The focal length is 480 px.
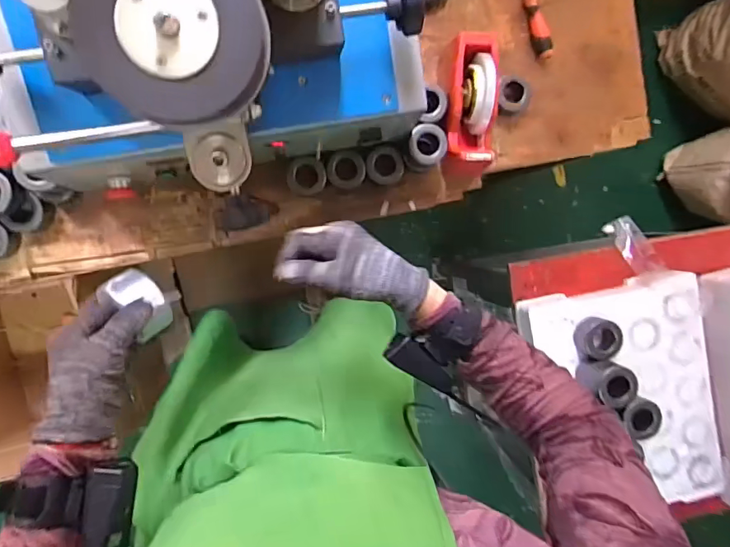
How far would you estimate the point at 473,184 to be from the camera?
81.8cm

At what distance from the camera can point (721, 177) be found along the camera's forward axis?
52.65 inches

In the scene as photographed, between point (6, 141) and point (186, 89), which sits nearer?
point (186, 89)

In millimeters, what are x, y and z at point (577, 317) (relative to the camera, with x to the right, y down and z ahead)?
(335, 69, 757)

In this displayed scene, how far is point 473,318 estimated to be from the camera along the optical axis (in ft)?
1.42

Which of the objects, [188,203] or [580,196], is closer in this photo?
[188,203]

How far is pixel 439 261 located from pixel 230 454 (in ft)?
3.18

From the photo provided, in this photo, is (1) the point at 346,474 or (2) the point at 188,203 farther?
(2) the point at 188,203

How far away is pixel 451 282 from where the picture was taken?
4.386ft

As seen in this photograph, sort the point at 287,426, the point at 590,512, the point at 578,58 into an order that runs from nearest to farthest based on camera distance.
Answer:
the point at 590,512 → the point at 287,426 → the point at 578,58

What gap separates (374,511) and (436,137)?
0.58 meters

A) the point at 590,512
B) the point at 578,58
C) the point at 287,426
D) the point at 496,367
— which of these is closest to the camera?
the point at 590,512

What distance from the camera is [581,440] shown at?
0.39 m

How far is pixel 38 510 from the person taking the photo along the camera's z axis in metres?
0.37

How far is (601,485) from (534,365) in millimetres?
121

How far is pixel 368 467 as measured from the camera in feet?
1.16

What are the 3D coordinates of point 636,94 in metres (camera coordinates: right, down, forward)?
(0.461, -0.304, 0.815)

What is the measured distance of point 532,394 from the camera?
0.43m

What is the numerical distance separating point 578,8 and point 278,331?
1077 mm

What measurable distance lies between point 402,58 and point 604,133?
43.5cm

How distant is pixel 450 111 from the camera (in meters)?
0.73

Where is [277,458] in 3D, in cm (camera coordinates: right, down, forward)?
(-7.0, 14.8, 38.8)

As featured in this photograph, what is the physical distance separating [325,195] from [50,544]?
0.56m
